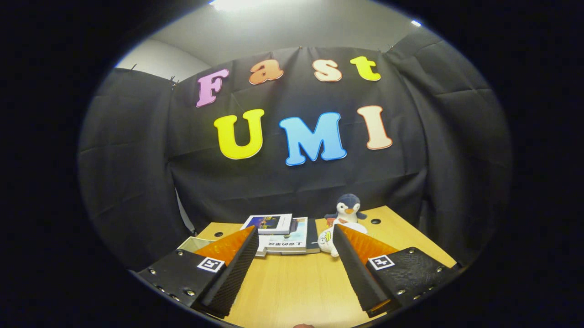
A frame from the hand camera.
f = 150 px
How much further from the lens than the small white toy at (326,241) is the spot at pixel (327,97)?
Roughly 0.303 metres farther from the camera.
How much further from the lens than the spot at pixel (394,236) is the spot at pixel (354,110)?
Roughly 0.302 metres farther from the camera.
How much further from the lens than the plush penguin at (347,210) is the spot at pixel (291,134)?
Roughly 0.273 metres farther from the camera.
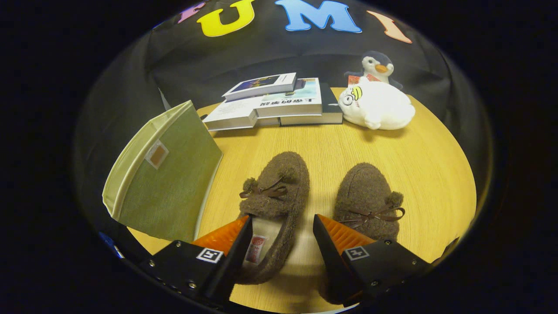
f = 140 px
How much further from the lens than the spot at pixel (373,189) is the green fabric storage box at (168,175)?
Roughly 0.037 metres farther from the camera.
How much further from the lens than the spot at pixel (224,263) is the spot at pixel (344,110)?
Roughly 0.239 metres farther from the camera.
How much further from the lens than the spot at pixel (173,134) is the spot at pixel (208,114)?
Roughly 0.401 metres farther from the camera.
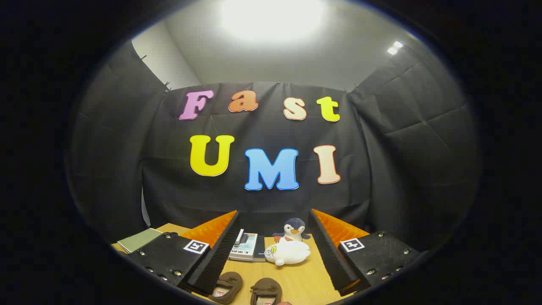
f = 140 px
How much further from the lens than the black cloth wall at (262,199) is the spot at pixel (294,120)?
Roughly 0.147 metres farther from the camera.
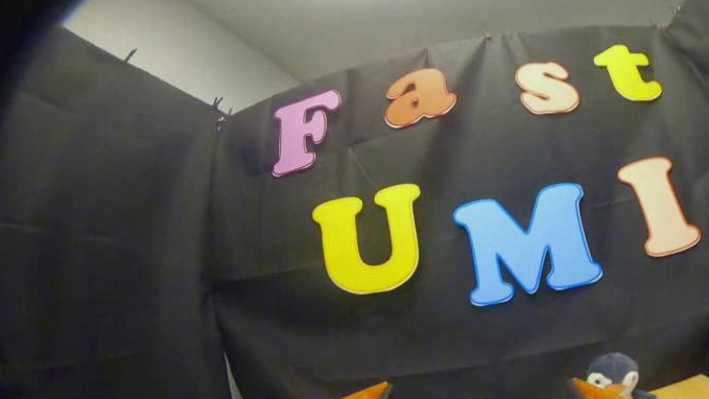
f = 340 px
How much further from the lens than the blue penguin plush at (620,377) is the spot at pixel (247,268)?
Roughly 0.804 metres farther from the camera.
